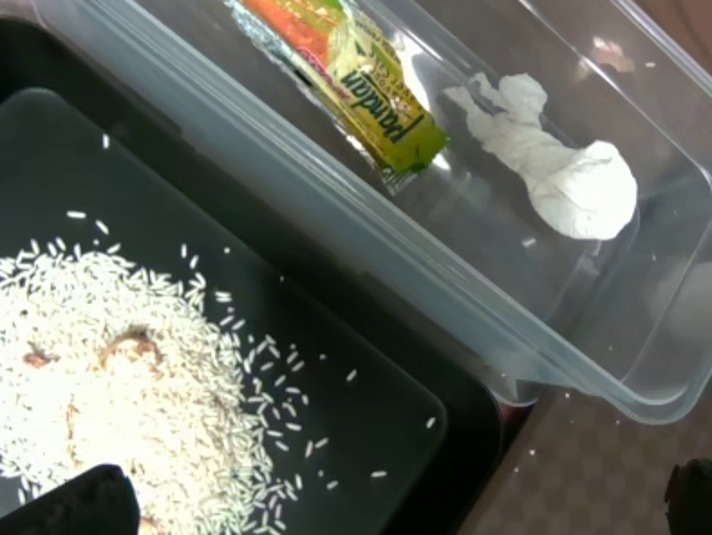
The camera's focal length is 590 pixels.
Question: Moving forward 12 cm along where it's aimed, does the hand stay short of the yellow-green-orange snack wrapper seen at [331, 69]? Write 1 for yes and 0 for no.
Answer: 1

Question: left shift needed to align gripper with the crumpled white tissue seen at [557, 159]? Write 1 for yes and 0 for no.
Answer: 0

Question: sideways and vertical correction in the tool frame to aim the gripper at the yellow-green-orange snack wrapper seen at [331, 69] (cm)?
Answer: Shift 3.2 cm left and 4.2 cm up.

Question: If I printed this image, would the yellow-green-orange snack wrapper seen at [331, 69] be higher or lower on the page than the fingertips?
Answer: The yellow-green-orange snack wrapper seen at [331, 69] is higher in the image.

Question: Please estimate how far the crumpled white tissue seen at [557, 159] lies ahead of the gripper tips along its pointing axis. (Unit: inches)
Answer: 8.3 in or so.

